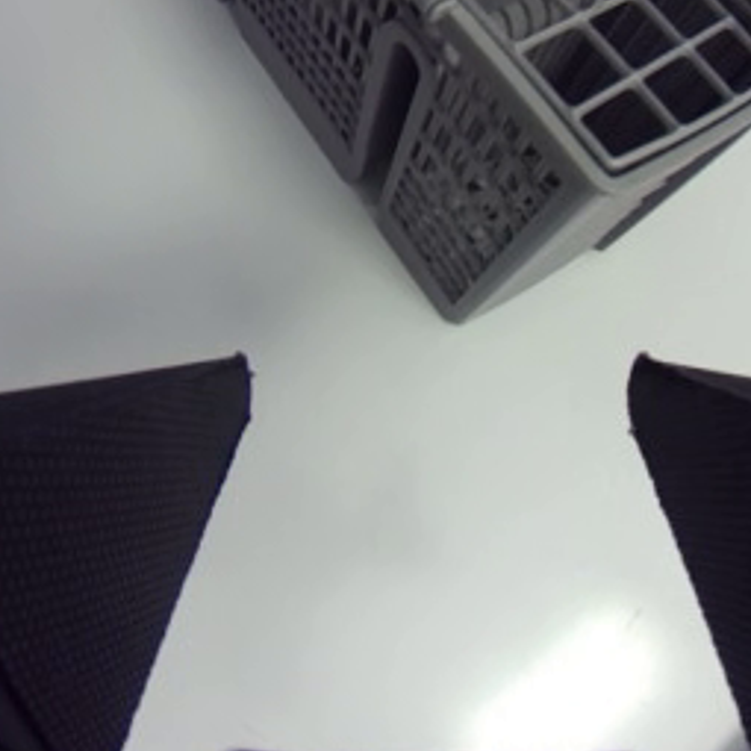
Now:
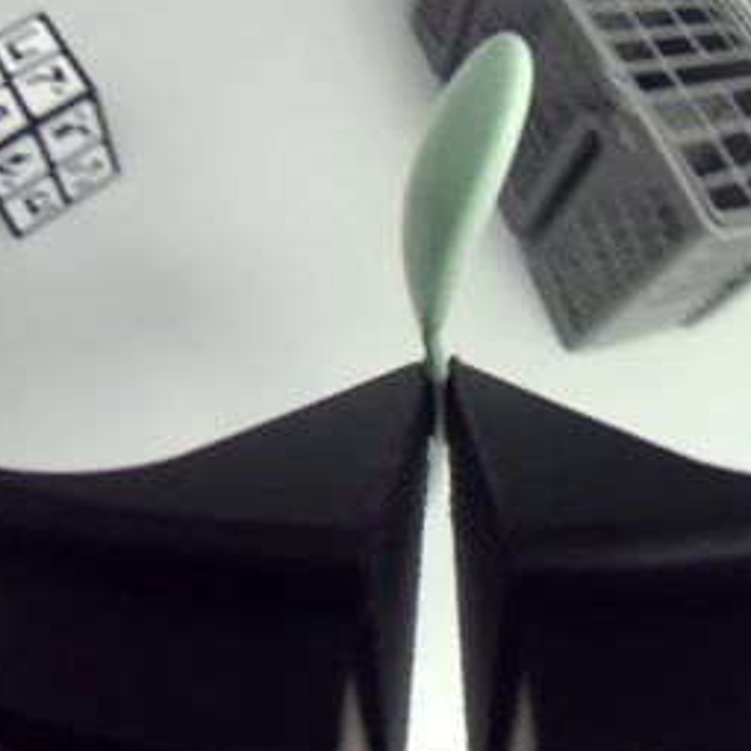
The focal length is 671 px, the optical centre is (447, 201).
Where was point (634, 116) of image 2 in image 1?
[448, 18]
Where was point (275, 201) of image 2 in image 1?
[49, 230]
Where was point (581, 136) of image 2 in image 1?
[390, 57]
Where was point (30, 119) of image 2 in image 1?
out of view
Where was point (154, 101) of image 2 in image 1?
out of view
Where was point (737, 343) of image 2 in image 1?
[673, 252]
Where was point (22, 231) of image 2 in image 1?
out of view
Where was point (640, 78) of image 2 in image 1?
out of view
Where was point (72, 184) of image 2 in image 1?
out of view
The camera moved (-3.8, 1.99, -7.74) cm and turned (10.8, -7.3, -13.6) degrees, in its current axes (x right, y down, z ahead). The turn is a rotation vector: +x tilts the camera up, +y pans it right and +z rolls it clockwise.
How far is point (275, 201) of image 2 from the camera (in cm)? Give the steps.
Same point in image 1: (49, 230)
Lens distortion: too large to triangulate
Estimated depth ≈ 29.7 cm
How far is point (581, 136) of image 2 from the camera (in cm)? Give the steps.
Same point in image 1: (390, 57)
Lens distortion: small
Without the rotation = (390, 57) rotated by (-10.8, 7.3, 13.6) degrees = (495, 186)
Shift in x = 495 - 581 = -86 px
Pixels from centre = 495 - 447 = 48 px
Depth = (focal length · move right - pixels from centre · move ahead) / shift = (671 · (-3.8) - 48 · (-7.74)) / (-86) = (-2549.8 - (-371.52)) / (-86) = -2178.28 / (-86) = 25.3 cm
